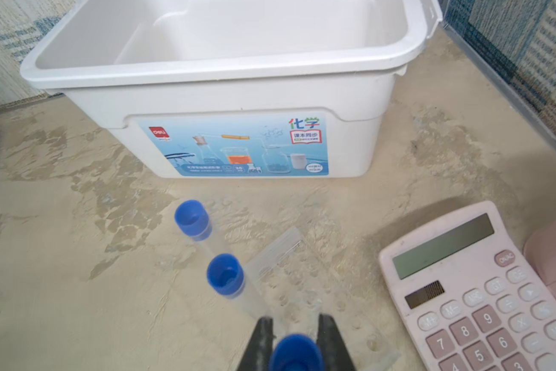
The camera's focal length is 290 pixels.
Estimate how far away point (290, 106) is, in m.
0.243
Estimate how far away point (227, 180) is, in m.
0.366
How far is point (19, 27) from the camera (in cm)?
46.7
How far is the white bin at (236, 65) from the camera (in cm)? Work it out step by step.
Physical size ~ 28.1 cm
Edges: (56, 89), (427, 38)
Size in the image = sqrt((427 - 56)**2 + (89 - 38)**2) = 374 px
Depth = focal length * physical size / size in the image = 290 * 28.1 / 374 = 21.8 cm
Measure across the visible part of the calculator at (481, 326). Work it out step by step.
Physical size ~ 11.8 cm
Edges: (421, 358), (548, 291)
Size in the image = sqrt((548 - 421)**2 + (358 - 291)**2) = 144 px
